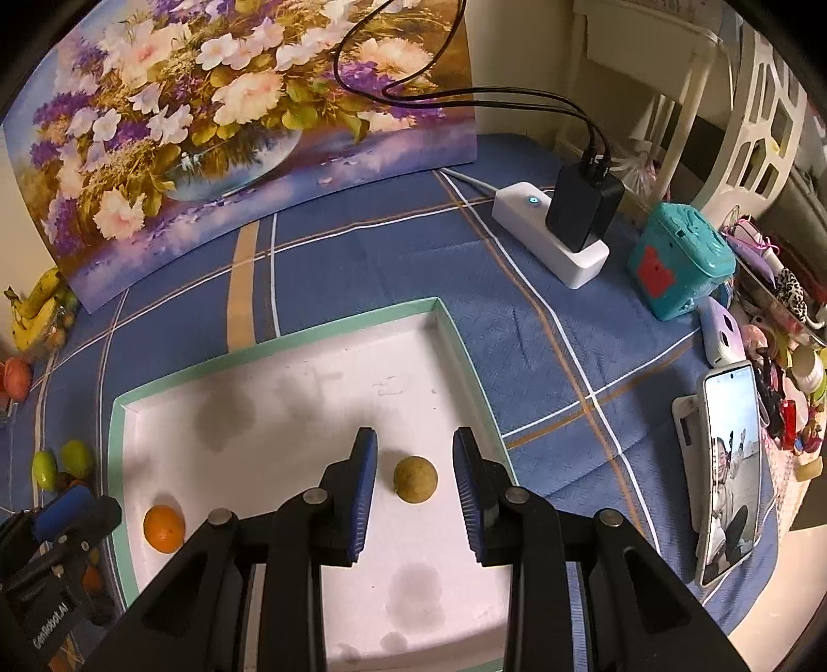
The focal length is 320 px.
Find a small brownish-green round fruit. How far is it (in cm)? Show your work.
Position in the image: (414, 474)
Edge pixels: (393, 479), (437, 479)
Apparent size = 437 - 393 = 44 px
Real size: about 2.4 cm
Depth = focal length * real size / apparent size = 320 * 2.4 / 44 = 17.5 cm
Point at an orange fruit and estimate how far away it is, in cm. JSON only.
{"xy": [162, 521], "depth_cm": 14.1}
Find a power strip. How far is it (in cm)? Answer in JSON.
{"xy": [521, 206], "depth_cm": 25.3}
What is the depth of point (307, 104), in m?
0.23
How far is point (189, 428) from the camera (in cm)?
19.9
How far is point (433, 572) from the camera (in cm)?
15.3
